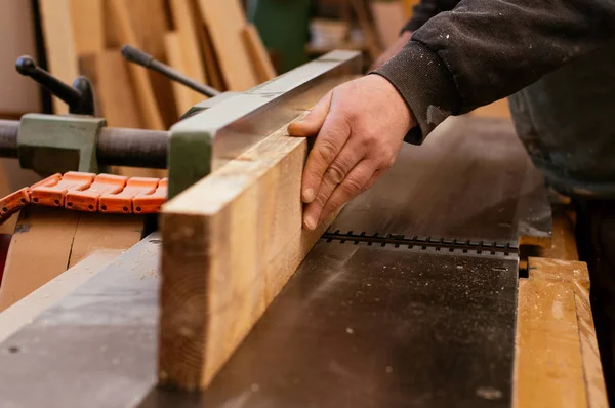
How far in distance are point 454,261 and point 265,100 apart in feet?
1.41

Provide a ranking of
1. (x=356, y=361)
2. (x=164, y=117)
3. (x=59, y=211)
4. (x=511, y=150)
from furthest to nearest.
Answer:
1. (x=164, y=117)
2. (x=511, y=150)
3. (x=59, y=211)
4. (x=356, y=361)

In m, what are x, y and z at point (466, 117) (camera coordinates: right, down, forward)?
(0.61, -0.33, 2.57)

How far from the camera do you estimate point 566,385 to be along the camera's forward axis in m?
0.90

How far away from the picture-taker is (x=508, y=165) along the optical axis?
1902mm

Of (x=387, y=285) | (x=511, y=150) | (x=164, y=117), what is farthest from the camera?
(x=164, y=117)

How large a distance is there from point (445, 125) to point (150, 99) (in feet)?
4.16

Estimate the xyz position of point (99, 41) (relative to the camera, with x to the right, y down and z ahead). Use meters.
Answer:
(-0.84, -0.66, 2.71)

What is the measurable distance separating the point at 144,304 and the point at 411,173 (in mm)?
996

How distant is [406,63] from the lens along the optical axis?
1.13 meters

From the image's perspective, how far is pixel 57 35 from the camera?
238cm

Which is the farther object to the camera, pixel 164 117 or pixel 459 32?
pixel 164 117

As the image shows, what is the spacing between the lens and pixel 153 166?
150cm

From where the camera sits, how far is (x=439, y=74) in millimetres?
1135

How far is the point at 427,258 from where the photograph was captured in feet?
3.86

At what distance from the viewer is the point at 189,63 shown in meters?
3.04

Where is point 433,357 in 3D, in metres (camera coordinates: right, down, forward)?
(0.16, 0.19, 0.85)

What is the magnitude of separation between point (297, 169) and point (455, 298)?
12.4 inches

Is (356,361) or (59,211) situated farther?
(59,211)

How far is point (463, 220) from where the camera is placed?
141 centimetres

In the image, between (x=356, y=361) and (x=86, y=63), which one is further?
(x=86, y=63)

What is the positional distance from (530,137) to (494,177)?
16 cm

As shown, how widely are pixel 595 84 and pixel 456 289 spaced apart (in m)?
0.76
